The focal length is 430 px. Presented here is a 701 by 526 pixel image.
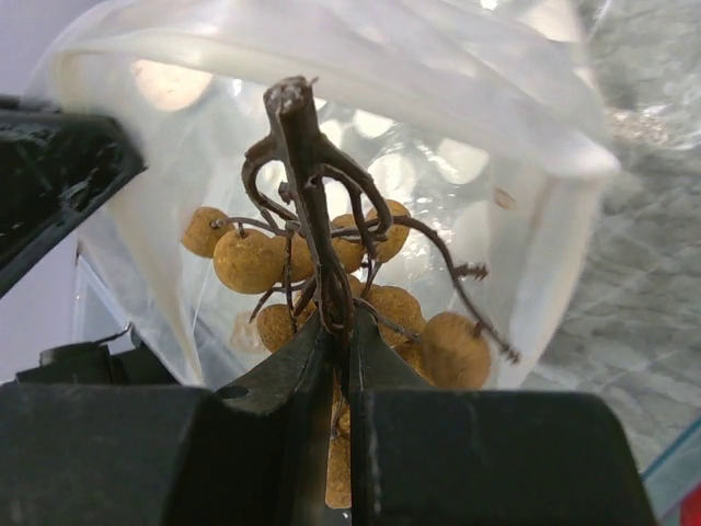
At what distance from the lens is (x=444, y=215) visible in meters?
0.264

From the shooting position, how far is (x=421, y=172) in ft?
0.869

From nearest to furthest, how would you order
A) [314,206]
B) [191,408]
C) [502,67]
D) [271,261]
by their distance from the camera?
[191,408]
[314,206]
[271,261]
[502,67]

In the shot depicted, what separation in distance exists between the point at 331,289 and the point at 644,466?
0.193 metres

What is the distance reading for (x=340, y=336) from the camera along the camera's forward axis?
4.83 inches

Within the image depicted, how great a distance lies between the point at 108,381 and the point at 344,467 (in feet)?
1.168

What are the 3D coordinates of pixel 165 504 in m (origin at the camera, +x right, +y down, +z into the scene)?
(-0.013, 0.016, 0.029)

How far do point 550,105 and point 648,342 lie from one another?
12.3cm

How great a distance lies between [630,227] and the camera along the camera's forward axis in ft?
0.654

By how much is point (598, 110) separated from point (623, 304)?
0.093m

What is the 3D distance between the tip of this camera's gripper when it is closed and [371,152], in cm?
15.8

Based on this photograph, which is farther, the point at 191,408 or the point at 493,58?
the point at 493,58

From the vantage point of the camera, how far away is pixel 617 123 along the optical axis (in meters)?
0.198

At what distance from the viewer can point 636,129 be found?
19.4 cm

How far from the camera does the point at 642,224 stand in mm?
197

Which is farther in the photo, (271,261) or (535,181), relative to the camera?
(535,181)

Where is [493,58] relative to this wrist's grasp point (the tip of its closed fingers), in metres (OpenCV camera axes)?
(0.075, -0.123, 0.071)

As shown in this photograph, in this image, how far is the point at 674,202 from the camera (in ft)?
0.617

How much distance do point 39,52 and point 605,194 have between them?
0.590 m

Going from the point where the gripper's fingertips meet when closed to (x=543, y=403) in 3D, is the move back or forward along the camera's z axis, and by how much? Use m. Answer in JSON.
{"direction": "back", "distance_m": 0.116}

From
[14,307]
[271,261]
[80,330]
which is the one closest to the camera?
[271,261]

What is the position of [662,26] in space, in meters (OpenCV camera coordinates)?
(0.131, -0.101, 0.184)

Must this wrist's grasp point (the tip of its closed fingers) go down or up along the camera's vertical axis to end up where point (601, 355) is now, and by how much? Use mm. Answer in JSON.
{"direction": "down", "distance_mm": 29}

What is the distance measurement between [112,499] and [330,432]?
78 millimetres

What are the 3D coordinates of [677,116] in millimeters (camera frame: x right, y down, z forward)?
(138, -62, 184)

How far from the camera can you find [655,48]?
186 millimetres

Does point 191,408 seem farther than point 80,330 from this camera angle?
No
